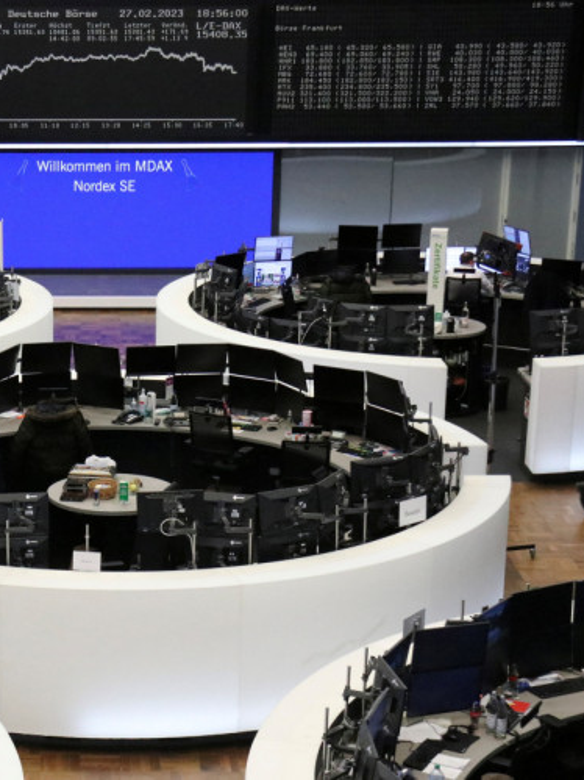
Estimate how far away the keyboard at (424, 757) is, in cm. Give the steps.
Edges: (437, 740), (409, 768)
Real size ≈ 16.9 cm
Apparent size = √((437 − 409)² + (768 − 740)²) = 40 px
Focal length ≈ 1600 px
Depth = focal length × real size ÷ apparent size = 1600 × 16.9 ÷ 40 = 676.0 cm
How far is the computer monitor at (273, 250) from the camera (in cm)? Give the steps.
Edges: (254, 249), (292, 248)
Real size ≈ 38.3 cm
Apparent size = √((292 − 254)² + (249 − 248)²) = 38 px
Depth = focal length × real size ÷ apparent size = 1600 × 38.3 ÷ 38 = 1612.6 cm
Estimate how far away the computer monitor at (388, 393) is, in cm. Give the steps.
Edges: (364, 392), (411, 405)
Real size ≈ 31.7 cm
Apparent size = √((411 − 364)² + (405 − 392)²) = 49 px
Depth = focal length × real size ÷ apparent size = 1600 × 31.7 ÷ 49 = 1035.1 cm
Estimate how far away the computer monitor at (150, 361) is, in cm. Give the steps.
Edges: (124, 361), (175, 361)
Real size ≈ 36.5 cm
Apparent size = 175 − 124 = 51 px
Depth = focal length × real size ÷ apparent size = 1600 × 36.5 ÷ 51 = 1145.1 cm
